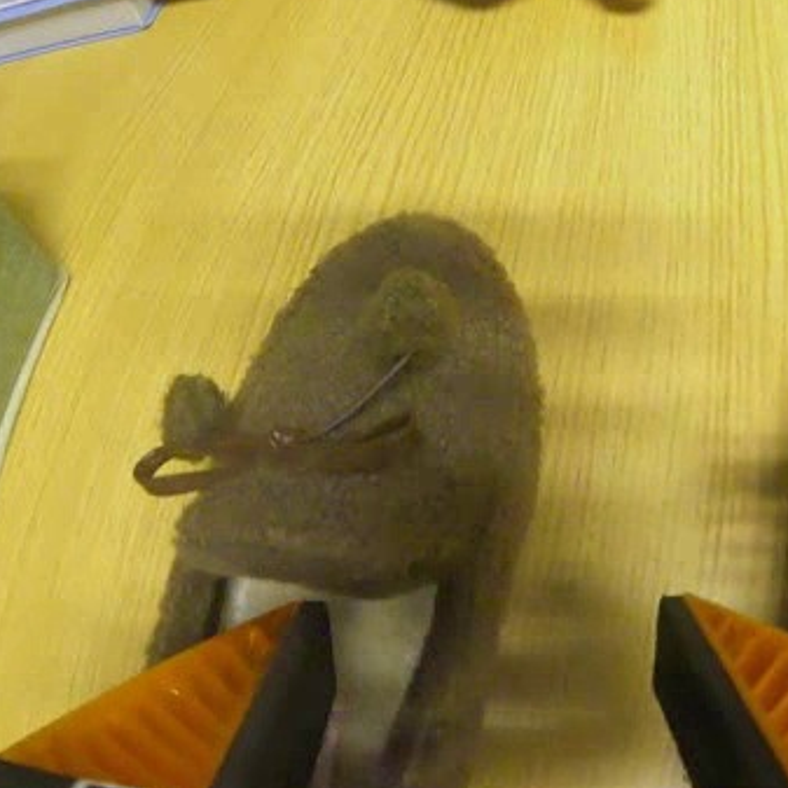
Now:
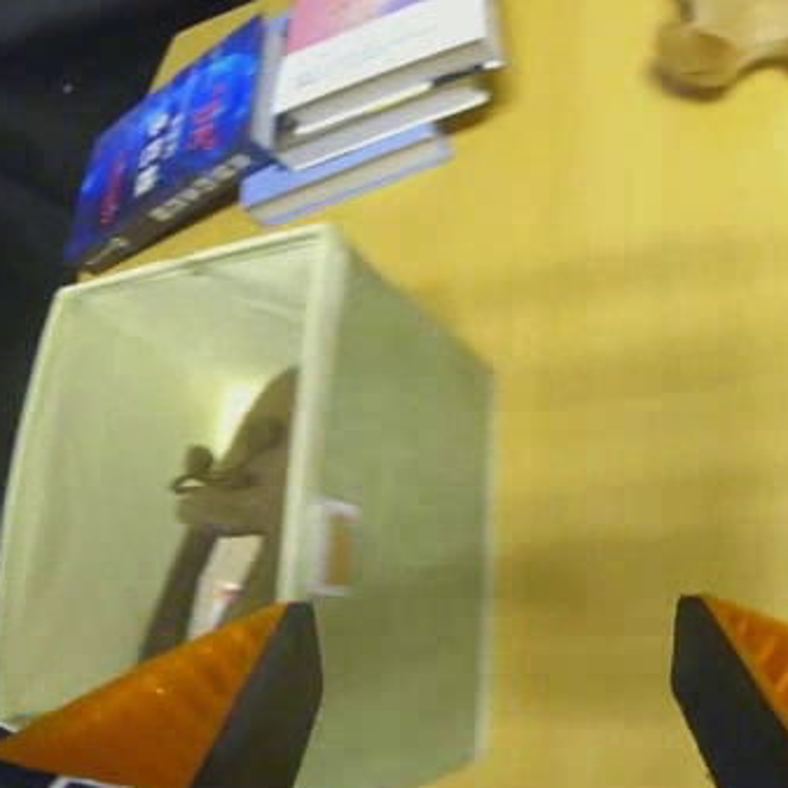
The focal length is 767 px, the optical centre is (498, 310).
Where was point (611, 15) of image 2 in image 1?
out of view
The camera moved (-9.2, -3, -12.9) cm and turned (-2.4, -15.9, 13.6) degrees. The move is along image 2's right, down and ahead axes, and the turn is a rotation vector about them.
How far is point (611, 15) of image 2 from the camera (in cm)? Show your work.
Match in image 1: out of view, so can't triangulate
Depth by eye: about 54.2 cm
